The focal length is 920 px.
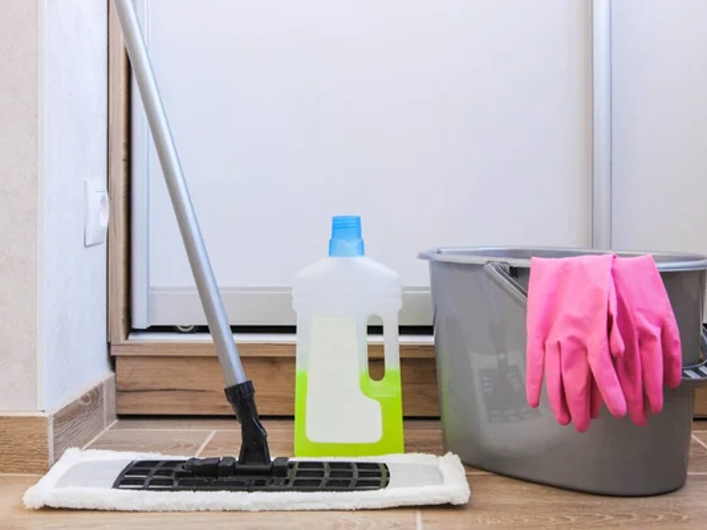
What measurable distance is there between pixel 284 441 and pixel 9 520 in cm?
42

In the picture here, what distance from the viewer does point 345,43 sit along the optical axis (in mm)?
1352

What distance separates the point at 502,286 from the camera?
3.36 feet

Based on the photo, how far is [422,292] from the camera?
53.6 inches

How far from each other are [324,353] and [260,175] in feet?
1.07

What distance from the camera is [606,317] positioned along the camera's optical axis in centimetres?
89

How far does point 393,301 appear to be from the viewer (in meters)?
1.25

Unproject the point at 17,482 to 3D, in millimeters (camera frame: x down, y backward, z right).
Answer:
(249, -1046, -382)

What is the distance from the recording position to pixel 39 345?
1.08 metres

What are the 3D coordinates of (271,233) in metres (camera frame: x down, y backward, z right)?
(-0.05, -1.37, -0.12)

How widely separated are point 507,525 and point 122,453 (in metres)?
0.47

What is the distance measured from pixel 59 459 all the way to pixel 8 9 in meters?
0.53

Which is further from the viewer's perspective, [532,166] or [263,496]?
[532,166]

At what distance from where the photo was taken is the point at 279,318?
1.38m

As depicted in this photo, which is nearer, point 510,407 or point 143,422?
point 510,407

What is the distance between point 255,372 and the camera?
4.44ft

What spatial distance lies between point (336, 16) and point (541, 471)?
2.35 ft

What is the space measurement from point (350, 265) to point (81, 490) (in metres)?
0.45

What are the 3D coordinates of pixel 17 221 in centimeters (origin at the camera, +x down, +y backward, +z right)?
(-5, -107, -39)

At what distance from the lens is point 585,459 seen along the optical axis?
39.5 inches
